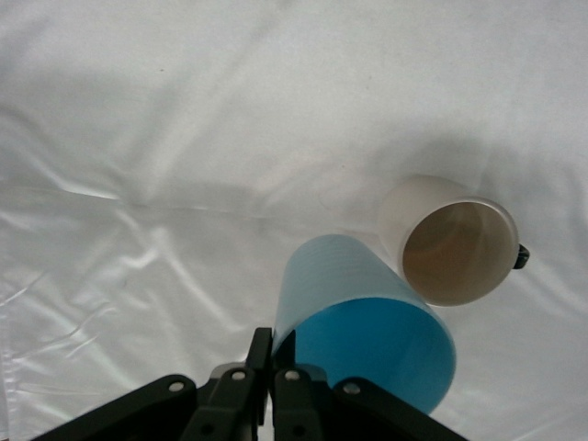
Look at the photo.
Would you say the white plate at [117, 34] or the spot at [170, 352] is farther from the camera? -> Not in view
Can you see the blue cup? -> Yep
